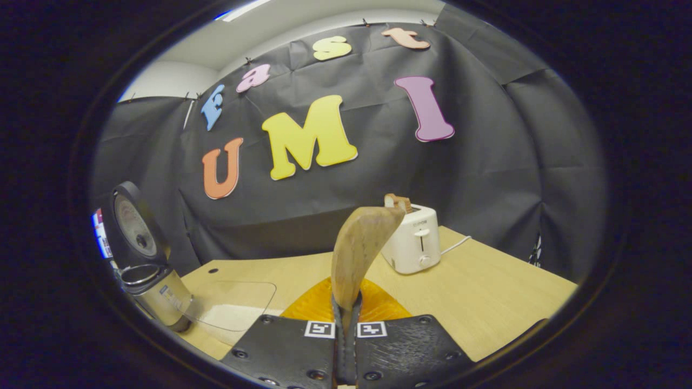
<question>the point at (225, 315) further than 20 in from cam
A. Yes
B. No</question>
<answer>B.</answer>
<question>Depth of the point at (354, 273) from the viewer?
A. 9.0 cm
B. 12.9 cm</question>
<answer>A.</answer>
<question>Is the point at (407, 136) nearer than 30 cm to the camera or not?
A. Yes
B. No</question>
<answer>B.</answer>
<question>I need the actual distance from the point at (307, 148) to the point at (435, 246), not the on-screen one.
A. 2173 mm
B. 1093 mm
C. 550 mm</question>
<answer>C.</answer>
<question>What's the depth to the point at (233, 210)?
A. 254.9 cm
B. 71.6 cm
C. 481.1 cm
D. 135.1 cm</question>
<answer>B.</answer>
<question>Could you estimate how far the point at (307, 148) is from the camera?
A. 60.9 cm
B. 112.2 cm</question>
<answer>A.</answer>
